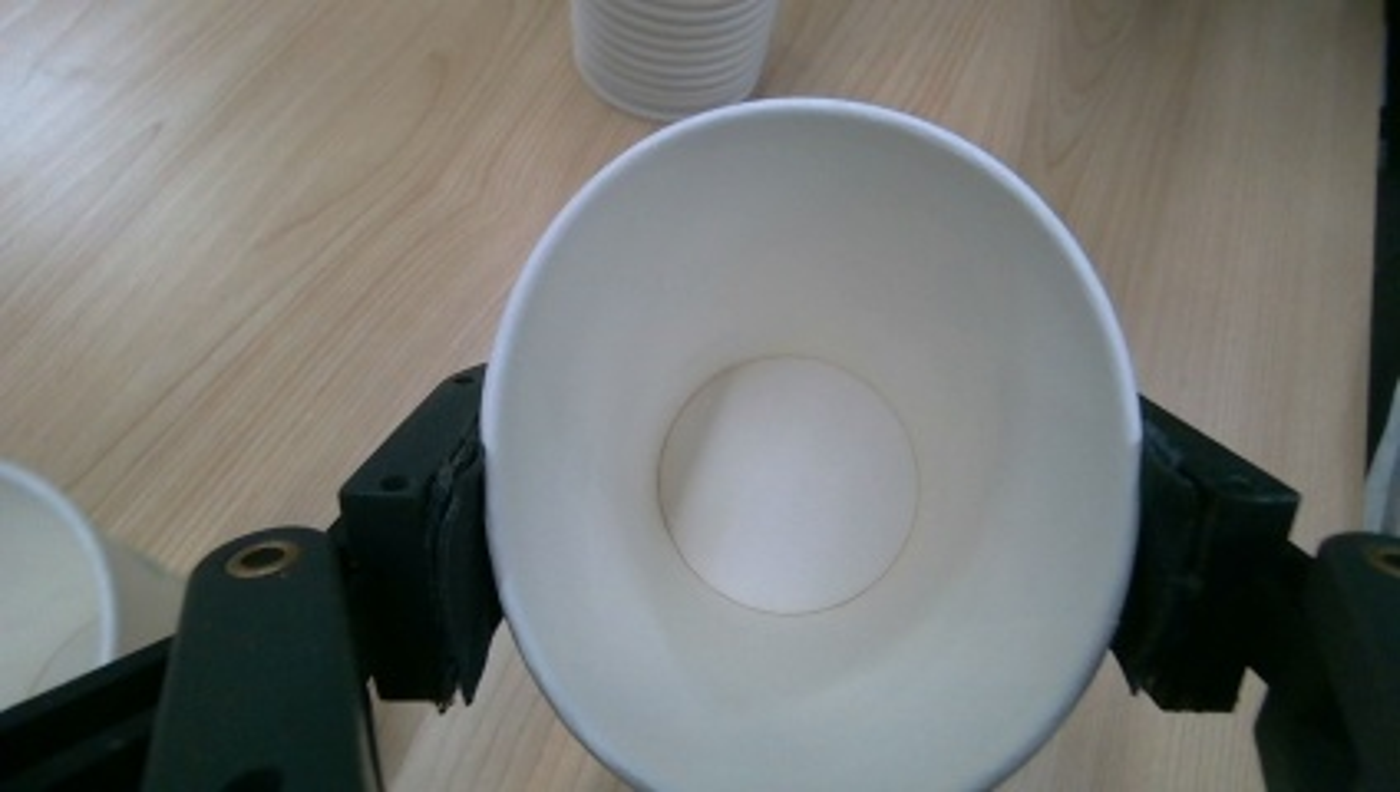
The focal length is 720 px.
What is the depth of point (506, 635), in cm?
18.5
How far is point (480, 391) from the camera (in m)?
0.088
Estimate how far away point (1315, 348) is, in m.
0.254
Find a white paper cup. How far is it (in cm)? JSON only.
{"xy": [810, 414], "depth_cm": 13.8}
